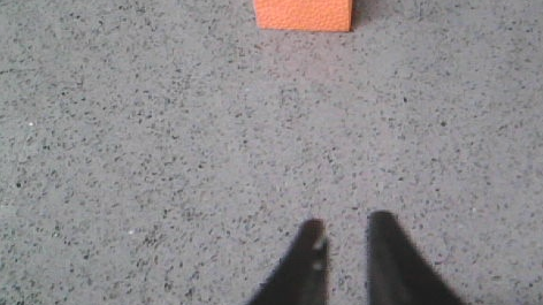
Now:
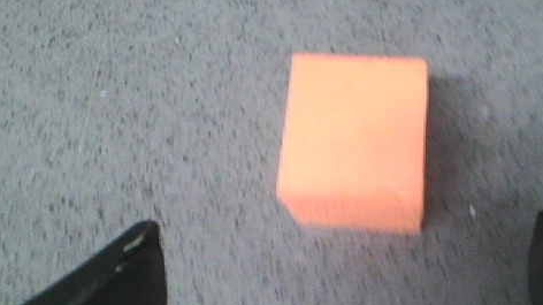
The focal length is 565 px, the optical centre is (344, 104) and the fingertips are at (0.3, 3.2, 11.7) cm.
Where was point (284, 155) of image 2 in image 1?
out of view
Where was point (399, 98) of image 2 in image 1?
out of view
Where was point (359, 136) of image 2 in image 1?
out of view
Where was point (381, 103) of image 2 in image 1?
out of view
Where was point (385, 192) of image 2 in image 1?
out of view
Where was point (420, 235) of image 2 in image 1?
[350, 33]
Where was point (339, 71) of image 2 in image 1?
out of view
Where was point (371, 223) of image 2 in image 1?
[312, 18]
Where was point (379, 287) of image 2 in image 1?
[317, 63]
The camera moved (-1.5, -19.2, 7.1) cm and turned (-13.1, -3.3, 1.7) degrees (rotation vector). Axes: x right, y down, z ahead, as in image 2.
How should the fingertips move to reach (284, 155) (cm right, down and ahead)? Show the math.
Match in image 1: out of view, so can't triangulate
Depth ≈ 23.5 cm
Right of the camera = (x - centre x) × depth / focal length = (284 - 344) × 23.5 / 565 = -2.5 cm
Down from the camera = (y - centre y) × depth / focal length = (155 - 104) × 23.5 / 565 = 2.1 cm
From the fingertips = (right, down, depth) - fingertips = (-2.5, 2.1, 23.5) - (0.3, 3.2, 11.7) = (-2.8, -1.1, 11.8) cm
Would closing now pinch that exact spot? no
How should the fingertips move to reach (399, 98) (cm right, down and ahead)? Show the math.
Match in image 1: out of view, so can't triangulate
Depth ≈ 24.1 cm
Right of the camera = (x - centre x) × depth / focal length = (399 - 344) × 24.1 / 565 = 2.3 cm
Down from the camera = (y - centre y) × depth / focal length = (98 - 104) × 24.1 / 565 = -0.3 cm
From the fingertips = (right, down, depth) - fingertips = (2.3, -0.3, 24.1) - (0.3, 3.2, 11.7) = (2.0, -3.5, 12.4) cm
Would closing now pinch that exact spot? no
